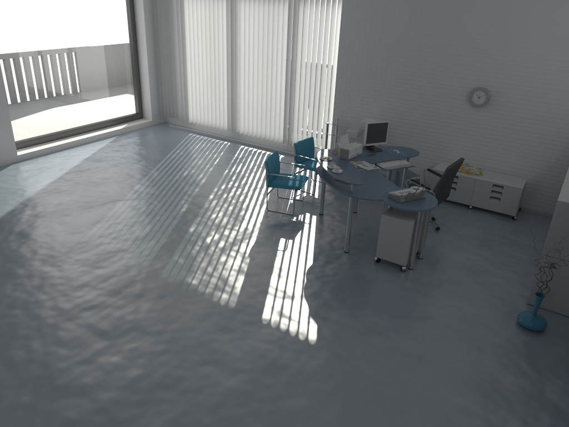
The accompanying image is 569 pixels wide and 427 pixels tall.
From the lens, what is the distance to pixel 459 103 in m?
7.15

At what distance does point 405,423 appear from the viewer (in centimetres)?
357

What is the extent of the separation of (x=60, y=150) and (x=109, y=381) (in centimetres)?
607

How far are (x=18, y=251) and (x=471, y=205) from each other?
5923 mm

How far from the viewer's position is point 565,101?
644cm

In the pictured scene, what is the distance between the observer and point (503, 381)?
3.99 m

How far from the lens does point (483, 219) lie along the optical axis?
268 inches

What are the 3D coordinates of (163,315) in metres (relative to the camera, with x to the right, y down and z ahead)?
(-1.13, 0.95, 4.60)

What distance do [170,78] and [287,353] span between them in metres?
7.48

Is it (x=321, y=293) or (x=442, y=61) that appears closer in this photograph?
(x=321, y=293)

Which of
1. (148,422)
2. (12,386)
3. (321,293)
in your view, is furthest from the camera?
(321,293)

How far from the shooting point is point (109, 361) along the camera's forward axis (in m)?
4.02

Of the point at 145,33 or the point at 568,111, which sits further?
the point at 145,33

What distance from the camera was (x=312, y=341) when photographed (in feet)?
14.3

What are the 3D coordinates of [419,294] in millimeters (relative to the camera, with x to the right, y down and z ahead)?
(1394, 839, 5078)

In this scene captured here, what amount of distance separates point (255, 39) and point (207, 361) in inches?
250

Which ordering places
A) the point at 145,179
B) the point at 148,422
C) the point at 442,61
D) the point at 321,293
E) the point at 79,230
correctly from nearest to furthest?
the point at 148,422
the point at 321,293
the point at 79,230
the point at 442,61
the point at 145,179

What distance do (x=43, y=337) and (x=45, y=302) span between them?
21.8 inches

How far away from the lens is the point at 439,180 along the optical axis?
19.6 ft

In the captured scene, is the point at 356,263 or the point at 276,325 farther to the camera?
the point at 356,263

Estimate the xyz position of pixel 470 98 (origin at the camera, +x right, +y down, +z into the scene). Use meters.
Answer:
(2.65, -1.64, 7.00)

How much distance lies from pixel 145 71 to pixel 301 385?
810 centimetres

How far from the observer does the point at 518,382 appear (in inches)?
157
